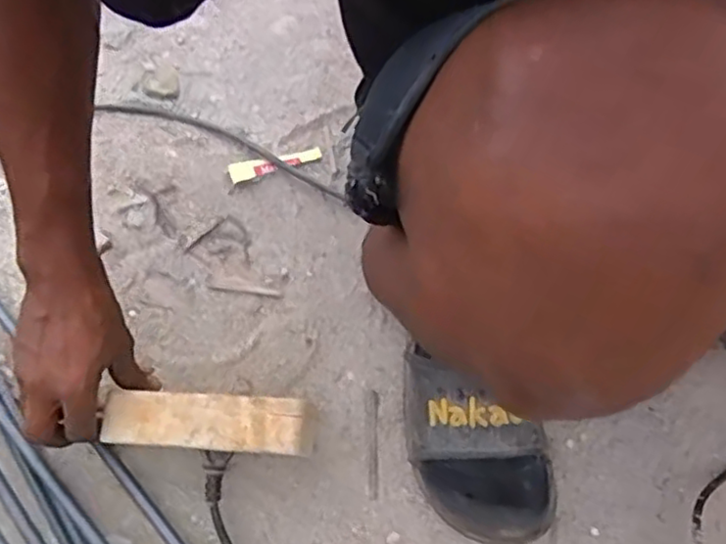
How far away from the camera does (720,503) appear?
1.755 ft

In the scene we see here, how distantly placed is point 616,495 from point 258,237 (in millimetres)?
394

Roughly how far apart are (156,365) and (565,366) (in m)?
0.49

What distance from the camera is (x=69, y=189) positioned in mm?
460

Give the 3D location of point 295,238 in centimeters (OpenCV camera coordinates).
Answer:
(-6.5, -3.3, 65.8)

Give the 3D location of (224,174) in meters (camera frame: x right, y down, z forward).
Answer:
(-0.138, -0.098, 0.691)

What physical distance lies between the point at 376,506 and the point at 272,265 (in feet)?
0.79

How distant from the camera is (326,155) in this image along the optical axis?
2.304 ft

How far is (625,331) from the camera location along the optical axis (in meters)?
0.17

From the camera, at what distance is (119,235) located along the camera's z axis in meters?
0.66

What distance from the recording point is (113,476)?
0.55 metres

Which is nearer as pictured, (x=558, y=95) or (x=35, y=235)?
(x=558, y=95)

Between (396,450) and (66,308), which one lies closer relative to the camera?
(66,308)

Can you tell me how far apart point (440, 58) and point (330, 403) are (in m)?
0.41

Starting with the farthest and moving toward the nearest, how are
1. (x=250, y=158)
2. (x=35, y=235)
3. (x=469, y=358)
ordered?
1. (x=250, y=158)
2. (x=35, y=235)
3. (x=469, y=358)

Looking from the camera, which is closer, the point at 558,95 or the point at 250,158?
the point at 558,95

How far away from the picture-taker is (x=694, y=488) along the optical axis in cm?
54.5

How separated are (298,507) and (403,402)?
0.390 ft

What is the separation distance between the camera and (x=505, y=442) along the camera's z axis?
20.01 inches

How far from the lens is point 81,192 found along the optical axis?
47.0cm

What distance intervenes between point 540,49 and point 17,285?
60.5cm

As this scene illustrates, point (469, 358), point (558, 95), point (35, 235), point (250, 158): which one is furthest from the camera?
point (250, 158)

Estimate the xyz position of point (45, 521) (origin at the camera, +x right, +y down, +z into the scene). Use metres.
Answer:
(-0.245, 0.193, 0.539)
